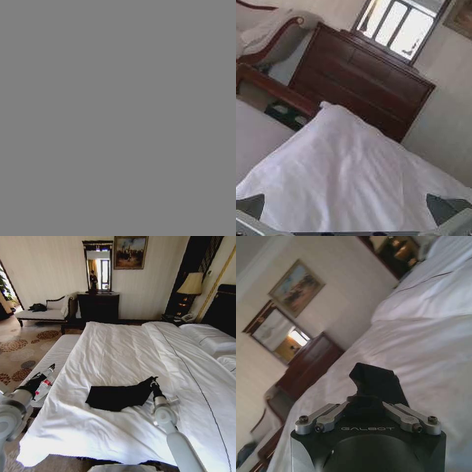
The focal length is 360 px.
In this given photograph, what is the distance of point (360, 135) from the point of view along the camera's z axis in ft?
4.983

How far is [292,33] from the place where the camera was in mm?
3040

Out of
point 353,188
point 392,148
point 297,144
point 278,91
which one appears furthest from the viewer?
point 278,91

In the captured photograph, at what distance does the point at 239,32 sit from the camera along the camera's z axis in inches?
137.29

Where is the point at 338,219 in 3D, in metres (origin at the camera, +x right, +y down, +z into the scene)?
(-0.037, 0.238, 0.835)

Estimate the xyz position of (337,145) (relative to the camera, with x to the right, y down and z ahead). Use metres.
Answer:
(-0.061, 0.099, 1.301)

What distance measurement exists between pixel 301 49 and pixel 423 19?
1212 millimetres

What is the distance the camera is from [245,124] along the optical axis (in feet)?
4.833

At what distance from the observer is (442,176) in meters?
1.620

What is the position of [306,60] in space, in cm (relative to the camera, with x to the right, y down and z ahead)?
(-44.0, -52.8, 323.0)

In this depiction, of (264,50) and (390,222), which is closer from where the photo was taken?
(390,222)

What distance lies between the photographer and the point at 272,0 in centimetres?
360.6

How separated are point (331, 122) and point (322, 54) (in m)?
1.830

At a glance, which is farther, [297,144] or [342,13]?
[342,13]

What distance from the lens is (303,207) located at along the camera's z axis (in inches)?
31.31

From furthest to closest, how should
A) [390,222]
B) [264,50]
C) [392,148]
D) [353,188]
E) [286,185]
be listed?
[264,50]
[392,148]
[353,188]
[390,222]
[286,185]

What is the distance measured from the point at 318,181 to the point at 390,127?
2.358 meters

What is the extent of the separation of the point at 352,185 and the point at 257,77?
36.31 inches

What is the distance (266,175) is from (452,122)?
3.026m

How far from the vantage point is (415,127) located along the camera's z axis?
3705mm

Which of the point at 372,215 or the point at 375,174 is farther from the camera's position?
the point at 375,174

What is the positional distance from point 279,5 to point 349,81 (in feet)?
3.784

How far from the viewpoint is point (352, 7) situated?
354.5 cm
